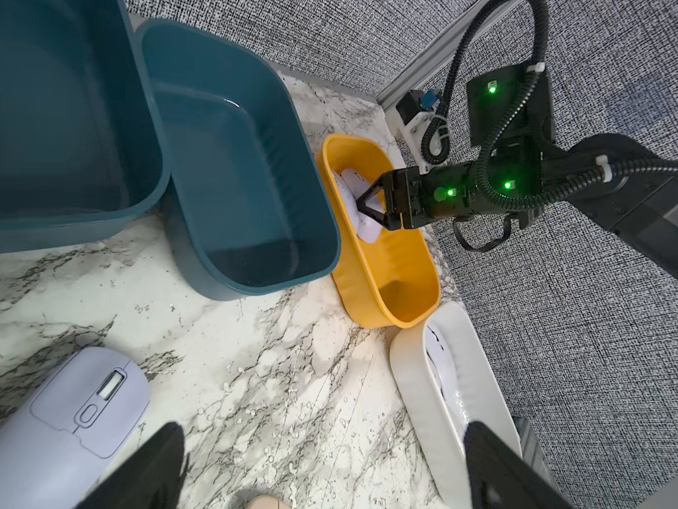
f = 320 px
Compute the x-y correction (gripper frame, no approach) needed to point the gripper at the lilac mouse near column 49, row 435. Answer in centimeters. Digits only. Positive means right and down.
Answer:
[-14.0, 6.5]
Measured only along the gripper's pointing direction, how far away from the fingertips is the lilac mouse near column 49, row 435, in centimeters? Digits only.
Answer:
4.7
